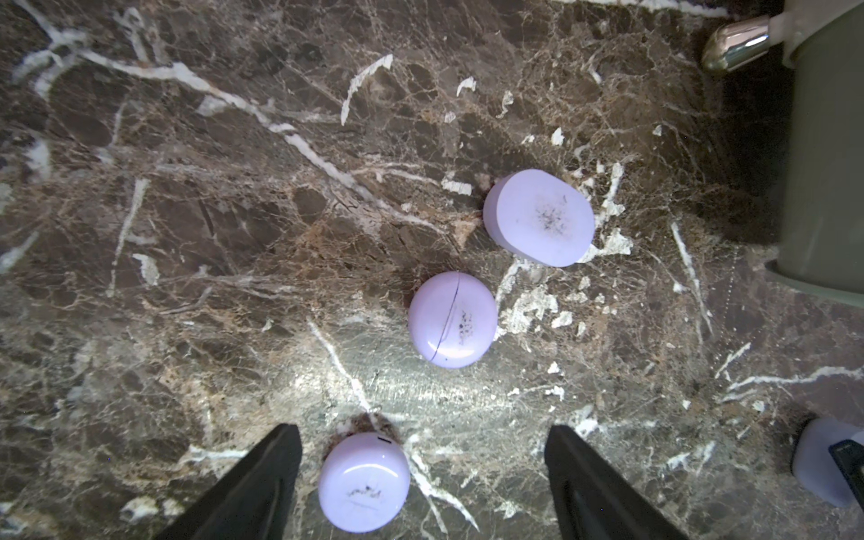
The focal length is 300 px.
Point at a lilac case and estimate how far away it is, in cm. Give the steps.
Location: (454, 310)
Endpoints: (440, 365), (464, 273)
Apparent span = sqrt((464 - 440)^2 + (365 - 273)^2) = 95 px
Real span ≈ 4.7 cm
Depth = focal length * real span / apparent span = 300 * 4.7 / 95 = 14.8 cm
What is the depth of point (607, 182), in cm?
18.9
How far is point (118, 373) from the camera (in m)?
0.15
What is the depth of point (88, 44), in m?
0.13
